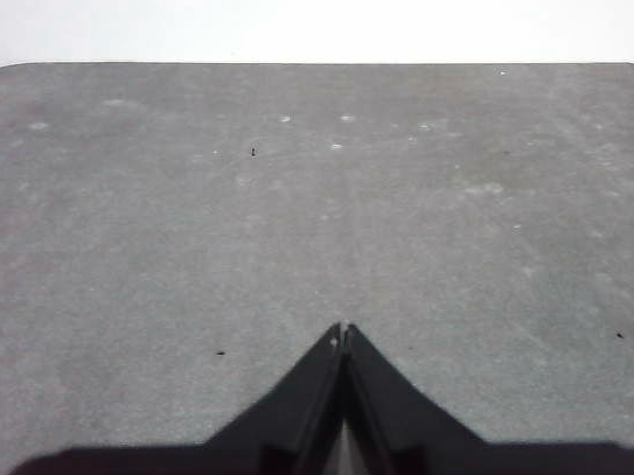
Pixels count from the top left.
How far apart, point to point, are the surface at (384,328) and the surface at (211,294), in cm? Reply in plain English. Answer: The distance separating the surface at (384,328) and the surface at (211,294) is roughly 10.2 cm.
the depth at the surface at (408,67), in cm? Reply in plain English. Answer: The estimated depth of the surface at (408,67) from the camera is 67.2 cm.
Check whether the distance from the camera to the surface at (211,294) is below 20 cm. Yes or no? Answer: No.
